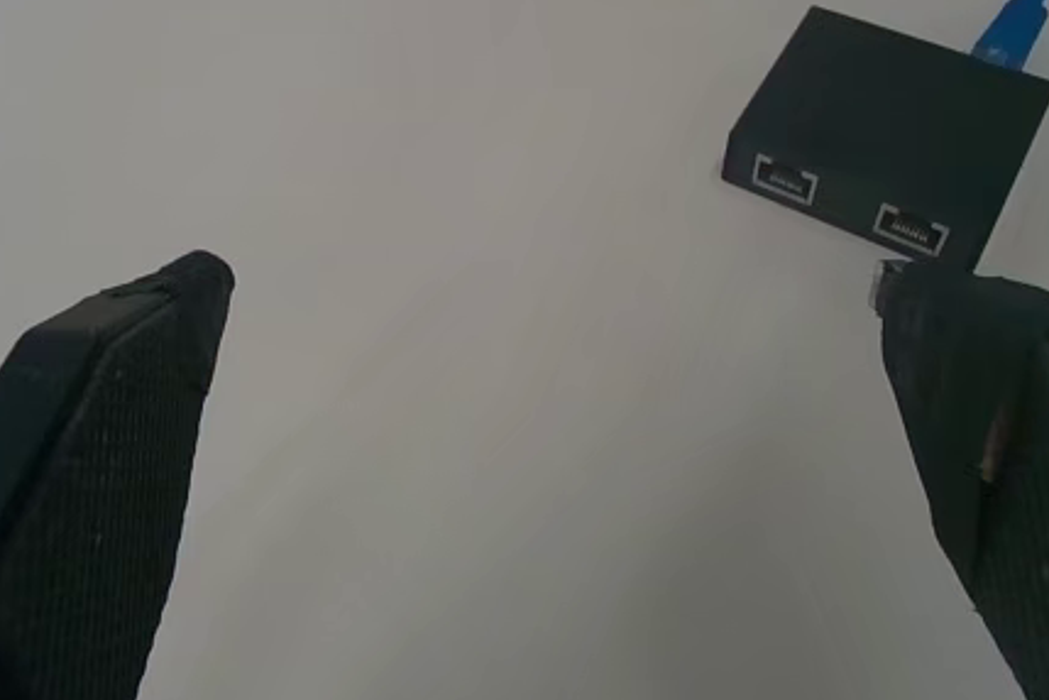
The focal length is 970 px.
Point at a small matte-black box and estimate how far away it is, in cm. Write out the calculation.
Position in the image: (883, 133)
Opposite edges: (763, 81), (1012, 182)
Apparent size = √((1012 - 763)² + (182 - 81)²) = 269 px
Physical size ≈ 5.2 cm
Distance = focal length · physical size / apparent size = 970 · 5.2 / 269 = 18.8 cm
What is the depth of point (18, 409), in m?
0.066
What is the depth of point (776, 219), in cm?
20.3
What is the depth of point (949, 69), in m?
0.200
